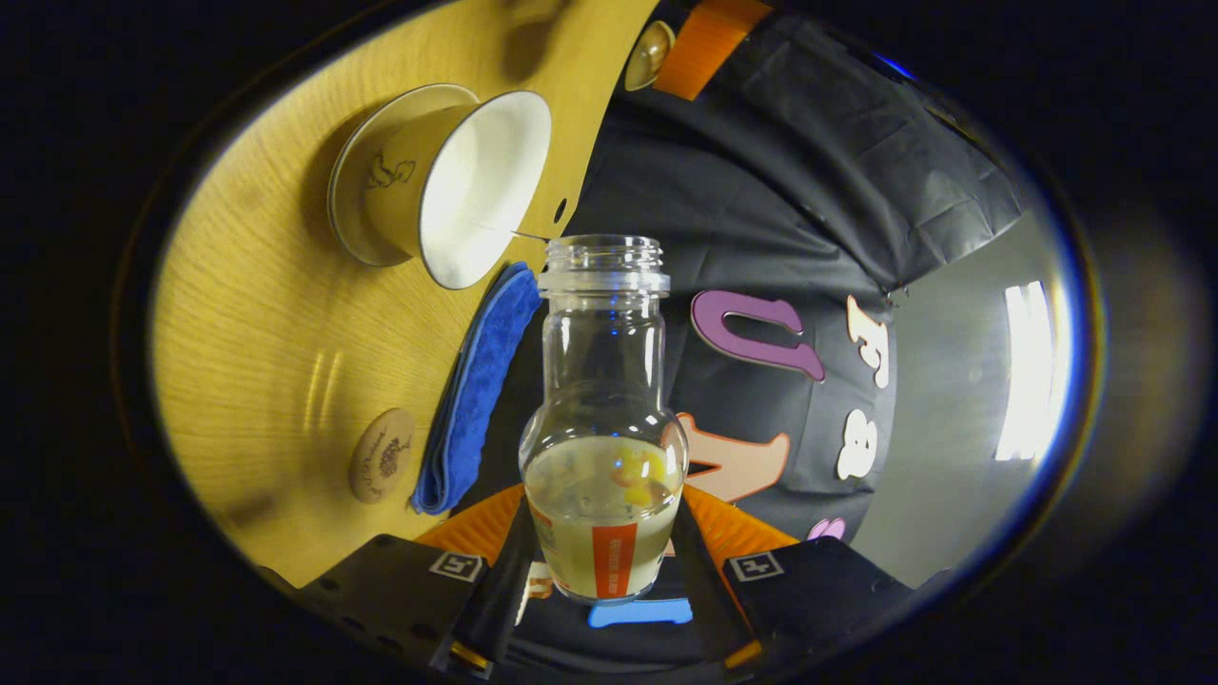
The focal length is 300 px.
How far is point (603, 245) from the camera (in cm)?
8.0
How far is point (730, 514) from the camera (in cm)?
9.8
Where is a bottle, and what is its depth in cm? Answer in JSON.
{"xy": [602, 440], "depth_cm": 8.7}
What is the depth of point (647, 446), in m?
0.088
